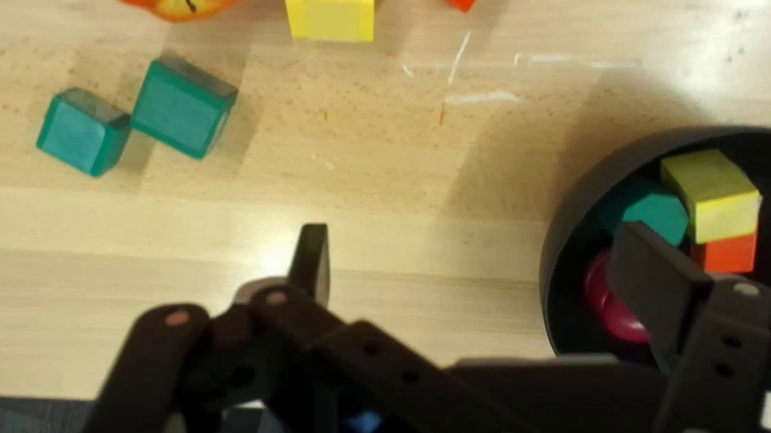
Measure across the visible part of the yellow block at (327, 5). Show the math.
True size ≈ 4.0 cm
Edges: (286, 5), (374, 5)
Size in the image = 374 − 286 = 88 px
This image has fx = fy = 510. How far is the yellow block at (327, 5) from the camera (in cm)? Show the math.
Distance from the camera = focal length × true size ÷ size in the image = 510 × 4.0 ÷ 88 = 23.2 cm
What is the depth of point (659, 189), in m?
0.280
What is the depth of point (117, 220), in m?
0.317
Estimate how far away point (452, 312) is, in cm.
35.3
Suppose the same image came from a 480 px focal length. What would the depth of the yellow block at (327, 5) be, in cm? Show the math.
Distance from the camera = focal length × true size ÷ size in the image = 480 × 4.0 ÷ 88 = 21.8 cm
